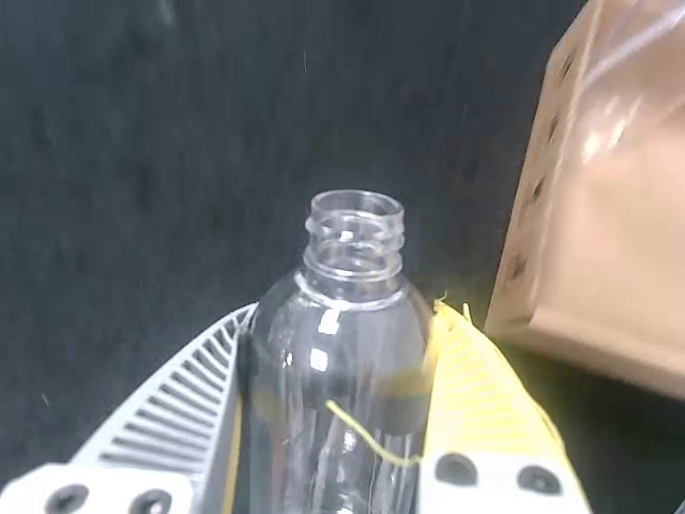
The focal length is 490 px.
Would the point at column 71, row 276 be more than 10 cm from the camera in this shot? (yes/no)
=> Yes
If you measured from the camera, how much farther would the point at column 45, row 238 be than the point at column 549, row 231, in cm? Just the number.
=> 4
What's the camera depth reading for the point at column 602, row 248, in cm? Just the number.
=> 23
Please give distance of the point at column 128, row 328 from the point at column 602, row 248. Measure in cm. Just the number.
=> 22
